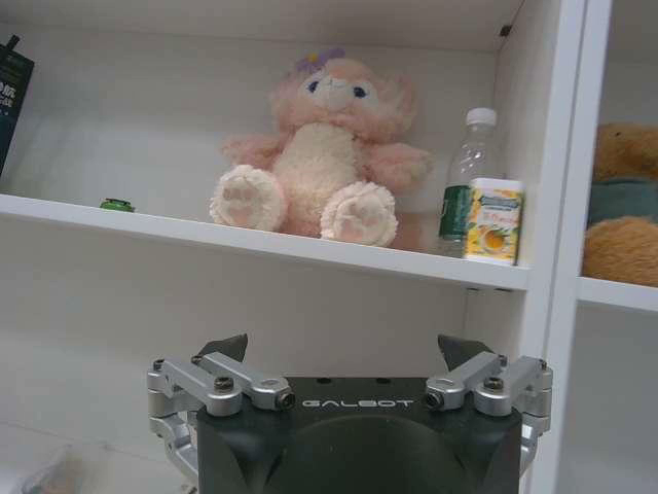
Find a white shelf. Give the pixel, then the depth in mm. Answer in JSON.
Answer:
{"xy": [257, 242], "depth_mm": 358}

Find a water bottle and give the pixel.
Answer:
(468, 170)

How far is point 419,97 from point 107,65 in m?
0.520

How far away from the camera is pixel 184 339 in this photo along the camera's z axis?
61.4 centimetres

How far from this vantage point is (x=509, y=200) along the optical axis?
0.358 meters

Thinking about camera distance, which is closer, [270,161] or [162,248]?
[270,161]

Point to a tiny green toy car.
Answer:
(118, 205)

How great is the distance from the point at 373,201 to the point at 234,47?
0.433m

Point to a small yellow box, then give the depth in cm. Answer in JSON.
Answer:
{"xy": [494, 220], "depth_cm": 36.0}

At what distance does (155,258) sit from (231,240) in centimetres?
32.6

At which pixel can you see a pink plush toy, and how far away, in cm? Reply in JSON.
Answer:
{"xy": [320, 155], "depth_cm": 46.0}

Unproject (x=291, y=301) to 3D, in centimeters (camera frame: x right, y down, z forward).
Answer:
(-4.8, 7.5, 59.4)

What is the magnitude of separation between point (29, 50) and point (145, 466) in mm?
722

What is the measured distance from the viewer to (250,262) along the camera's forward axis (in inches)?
23.95

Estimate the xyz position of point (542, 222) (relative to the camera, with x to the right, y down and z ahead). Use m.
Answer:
(0.177, -0.022, 0.324)

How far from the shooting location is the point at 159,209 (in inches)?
25.04

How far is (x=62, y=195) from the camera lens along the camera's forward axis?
666 millimetres

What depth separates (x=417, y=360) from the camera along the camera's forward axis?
56.0 cm

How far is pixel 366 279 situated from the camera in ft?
1.906

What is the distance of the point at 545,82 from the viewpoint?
349 mm

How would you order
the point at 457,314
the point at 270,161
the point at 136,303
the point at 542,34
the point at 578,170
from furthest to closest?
1. the point at 136,303
2. the point at 457,314
3. the point at 270,161
4. the point at 542,34
5. the point at 578,170

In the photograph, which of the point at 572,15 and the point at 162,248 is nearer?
the point at 572,15
